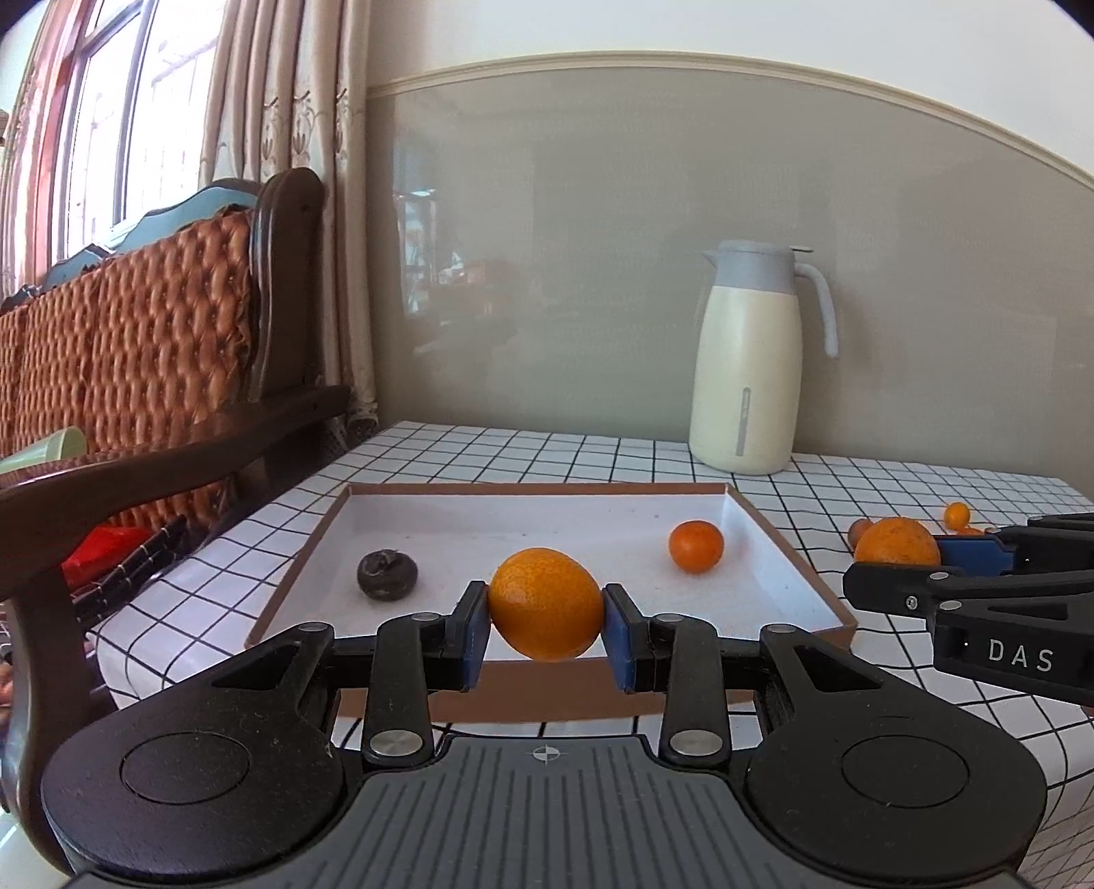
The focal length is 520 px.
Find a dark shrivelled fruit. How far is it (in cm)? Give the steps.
Pixel: (387, 576)
Edges: (387, 548), (387, 602)
Size in the image = 602 - 548 = 54 px
Actual size ≈ 3.6 cm
Depth = focal length · actual size / size in the image = 520 · 3.6 / 54 = 34.7 cm
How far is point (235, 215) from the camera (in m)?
0.572
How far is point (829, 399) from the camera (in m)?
0.644
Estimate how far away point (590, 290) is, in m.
0.675
